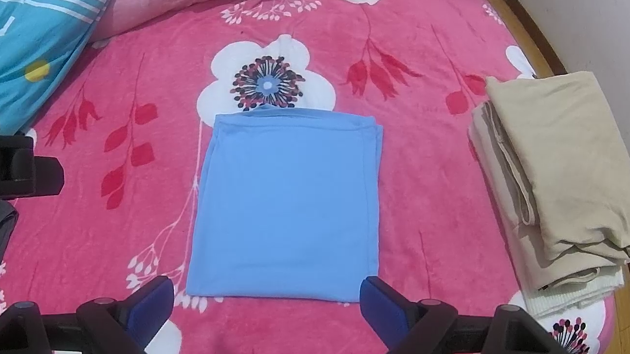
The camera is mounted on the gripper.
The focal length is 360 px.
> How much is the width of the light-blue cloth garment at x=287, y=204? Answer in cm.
It measures about 24.5 centimeters.
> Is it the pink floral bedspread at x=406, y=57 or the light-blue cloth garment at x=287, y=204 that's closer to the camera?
The light-blue cloth garment is in front.
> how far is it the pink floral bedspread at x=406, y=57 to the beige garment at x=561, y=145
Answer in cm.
They're about 32.5 centimeters apart.
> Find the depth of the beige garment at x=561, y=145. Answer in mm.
336 millimeters, roughly.
